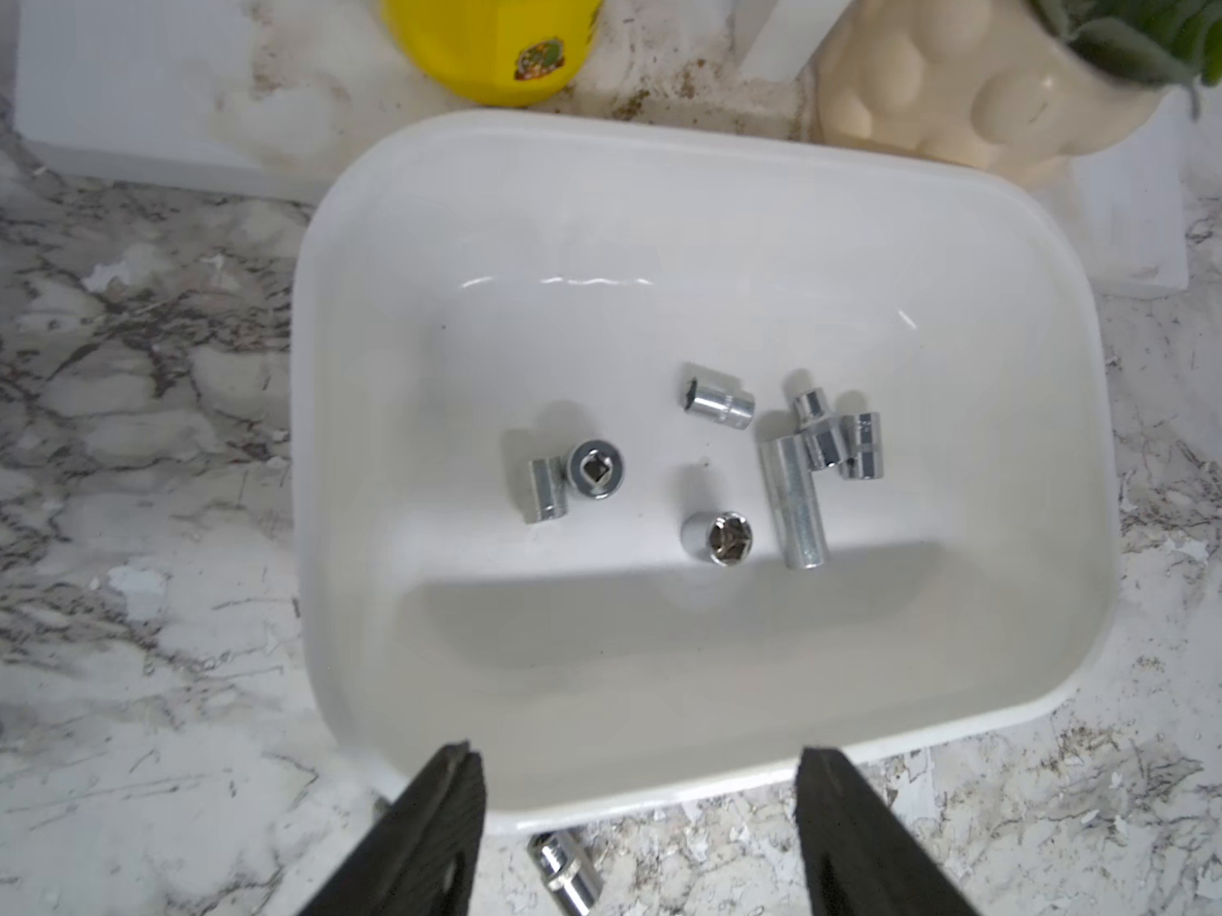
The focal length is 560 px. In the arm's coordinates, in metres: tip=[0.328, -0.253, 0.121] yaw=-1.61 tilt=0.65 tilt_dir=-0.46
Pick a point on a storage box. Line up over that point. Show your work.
Storage box: at (609, 656)
Where the gripper would land: (547, 647)
Offset right in the picture: about 0.022 m
Offset up in the picture: about -0.004 m
Picture right, in the arm's axes = (cos(yaw), sin(yaw)) = (cos(-1.61), sin(-1.61)) = (-0.039, -0.999)
Picture up, in the arm's axes = (-sin(yaw), cos(yaw)) = (0.999, -0.039)
Move = offset right * picture right + offset up * picture up = 0.022 * (-0.039, -0.999) + (-0.004) * (0.999, -0.039) = (-0.005, -0.022) m
Target = tip + move = (0.328, -0.253) + (-0.005, -0.022) = (0.323, -0.275) m
Length of the move = sqrt((-0.005)^2 + (-0.022)^2) = 0.023 m
Lined up before moving (within 0.02 m)? 0.023 >= 0.02, so no
